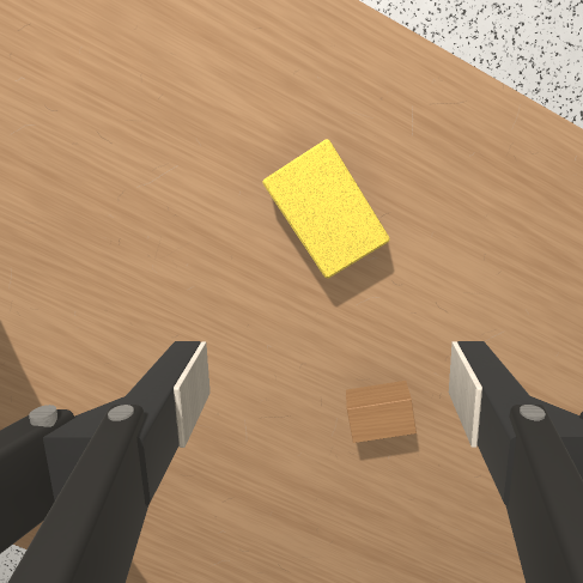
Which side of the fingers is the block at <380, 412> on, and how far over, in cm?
right: 4.2 centimeters
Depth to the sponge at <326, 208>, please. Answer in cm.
38.6 centimeters
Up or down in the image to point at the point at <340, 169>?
up
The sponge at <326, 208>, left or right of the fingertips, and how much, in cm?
left: 0.6 centimeters
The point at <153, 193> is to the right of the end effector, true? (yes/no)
no
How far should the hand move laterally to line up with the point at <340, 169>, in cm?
right: 0.6 centimeters
